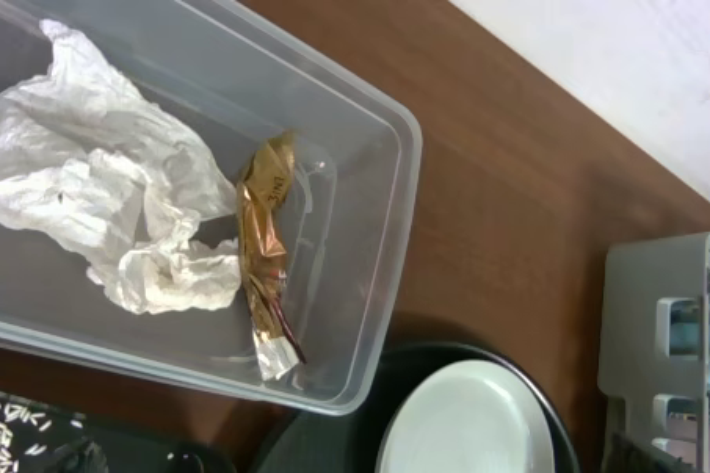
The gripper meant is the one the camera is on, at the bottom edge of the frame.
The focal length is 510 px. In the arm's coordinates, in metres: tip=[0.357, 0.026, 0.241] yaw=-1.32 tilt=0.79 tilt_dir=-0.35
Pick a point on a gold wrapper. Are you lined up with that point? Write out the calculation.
Gold wrapper: at (268, 174)
Going straight down, the gripper lands at: (149, 396)
Offset right in the image ≈ 0.057 m
Offset up in the image ≈ 0.141 m
Image right, in the arm's axes = (cos(yaw), sin(yaw)) = (cos(-1.32), sin(-1.32)) = (0.248, -0.969)
Image up, in the arm's axes = (-sin(yaw), cos(yaw)) = (0.969, 0.248)
Move = offset right × image right + offset up × image up = 0.057 × (0.248, -0.969) + 0.141 × (0.969, 0.248) = (0.151, -0.020) m
Target = tip + move = (0.357, 0.026) + (0.151, -0.020) = (0.508, 0.006) m
Distance to move = √(0.151² + (-0.020)²) = 0.152 m
Lined up (within 0.02 m)? 0.152 ≥ 0.02, so no
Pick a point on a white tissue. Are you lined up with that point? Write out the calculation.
White tissue: at (83, 157)
Going straight down, the gripper lands at: (149, 396)
Offset right in the image ≈ -0.049 m
Offset up in the image ≈ 0.125 m
Image right, in the arm's axes = (cos(yaw), sin(yaw)) = (cos(-1.32), sin(-1.32)) = (0.248, -0.969)
Image up, in the arm's axes = (-sin(yaw), cos(yaw)) = (0.969, 0.248)
Move = offset right × image right + offset up × image up = -0.049 × (0.248, -0.969) + 0.125 × (0.969, 0.248) = (0.109, 0.078) m
Target = tip + move = (0.357, 0.026) + (0.109, 0.078) = (0.466, 0.104) m
Distance to move = √(0.109² + 0.078²) = 0.134 m
Lined up (within 0.02 m)? 0.134 ≥ 0.02, so no
